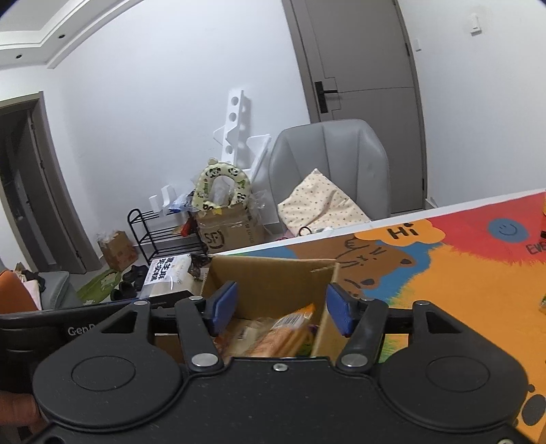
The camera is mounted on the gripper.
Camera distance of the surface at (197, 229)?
Roughly 77.1 in.
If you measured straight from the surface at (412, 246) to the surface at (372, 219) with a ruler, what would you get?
Around 22.9 in.
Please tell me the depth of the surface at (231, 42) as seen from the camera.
The surface at (231, 42) sits about 58.3 in away.
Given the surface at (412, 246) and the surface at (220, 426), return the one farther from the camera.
My answer is the surface at (412, 246).
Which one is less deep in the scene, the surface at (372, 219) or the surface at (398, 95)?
The surface at (372, 219), I think.
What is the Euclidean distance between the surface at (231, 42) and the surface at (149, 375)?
Looks like 78.9 in.
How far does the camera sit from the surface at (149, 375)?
1.8 in.
